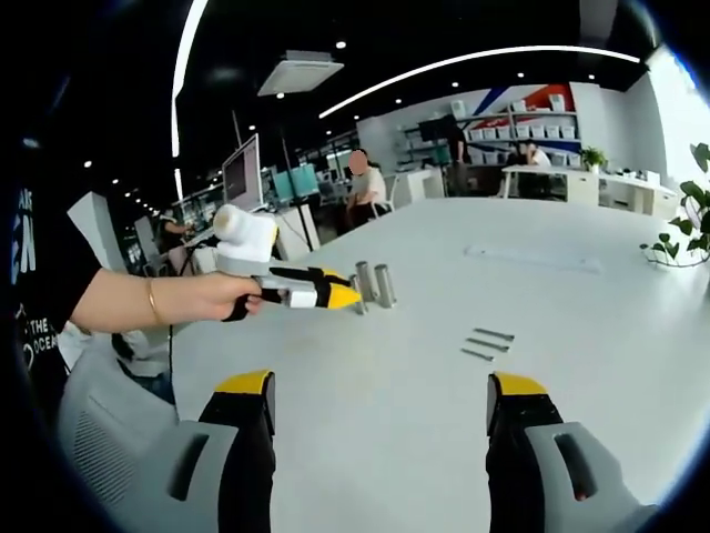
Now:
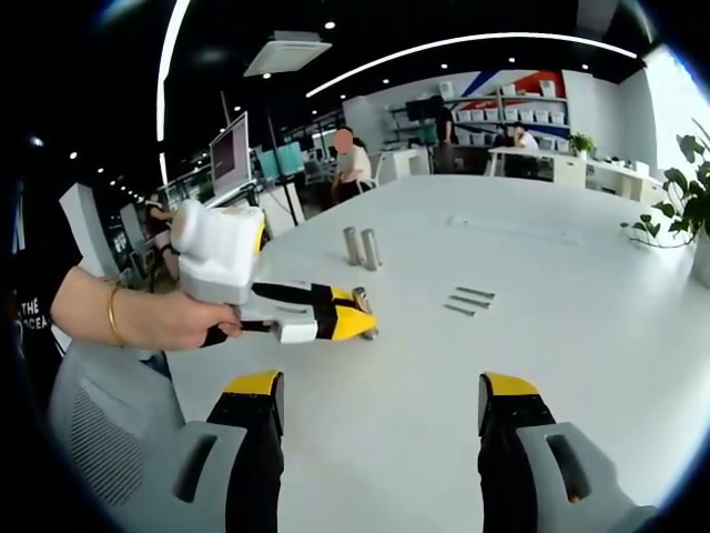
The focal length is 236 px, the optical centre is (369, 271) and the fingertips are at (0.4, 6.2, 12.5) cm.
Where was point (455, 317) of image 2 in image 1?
[474, 362]
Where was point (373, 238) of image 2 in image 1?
[387, 273]
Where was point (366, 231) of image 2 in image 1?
[380, 266]
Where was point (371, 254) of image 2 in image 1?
[384, 291]
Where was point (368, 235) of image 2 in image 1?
[382, 271]
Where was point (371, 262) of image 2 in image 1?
[384, 299]
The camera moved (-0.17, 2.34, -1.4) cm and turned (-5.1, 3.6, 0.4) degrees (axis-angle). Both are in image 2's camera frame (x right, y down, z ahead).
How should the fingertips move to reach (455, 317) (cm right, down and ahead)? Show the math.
Same point in image 1: (474, 362)
Lens distortion: too large to triangulate
Depth ≈ 25.3 cm
Right of the camera ≈ 9.8 cm
Down from the camera ≈ 5.3 cm
From the fingertips = (right, down, depth) − fingertips = (9.8, 5.3, 25.3) − (0.4, 6.2, 12.5) = (9.4, -0.9, 12.8) cm
Between the fingers? no
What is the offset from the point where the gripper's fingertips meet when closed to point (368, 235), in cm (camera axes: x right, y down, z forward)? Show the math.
Same point in image 1: (382, 271)
Lens distortion: small
With the camera's turn undone = (382, 271) rotated by (5.1, -3.6, -0.4) degrees = (367, 250)
Shift in y = 250 − 235 = 15 px
Pixels from centre = 250 − 271 = -21 px
Depth = (focal length × move down − pixels from centre × move ahead) ÷ shift = (236 × 2.34 − (-21) × (-1.4)) ÷ 15 = (552.24 − 29.4) ÷ 15 = 522.84 ÷ 15 = 34.9 cm
Right of the camera = (x − centre x) × depth ÷ focal length = (368 − 369) × 34.9 ÷ 236 = -0.1 cm
Down from the camera = (y − centre y) × depth ÷ focal length = (235 − 271) × 34.9 ÷ 236 = -5.3 cm
From the fingertips = (right, down, depth) − fingertips = (-0.1, -5.3, 34.9) − (0.4, 6.2, 12.5) = (-0.5, -11.5, 22.4) cm
Between the fingers? no
